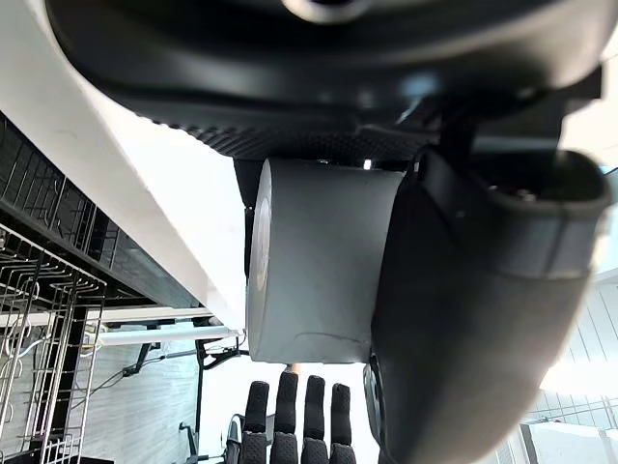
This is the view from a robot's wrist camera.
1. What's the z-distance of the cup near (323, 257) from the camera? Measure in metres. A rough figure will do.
Roughly 0.07 metres.
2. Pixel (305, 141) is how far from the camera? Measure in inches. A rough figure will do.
Roughly 3 inches.
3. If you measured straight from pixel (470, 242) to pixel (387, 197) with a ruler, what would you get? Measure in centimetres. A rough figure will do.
Roughly 3 centimetres.
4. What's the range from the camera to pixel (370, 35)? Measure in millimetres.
Roughly 38 millimetres.
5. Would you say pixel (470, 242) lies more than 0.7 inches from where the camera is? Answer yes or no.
Yes.
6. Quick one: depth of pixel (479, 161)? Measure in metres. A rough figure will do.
Roughly 0.04 metres.
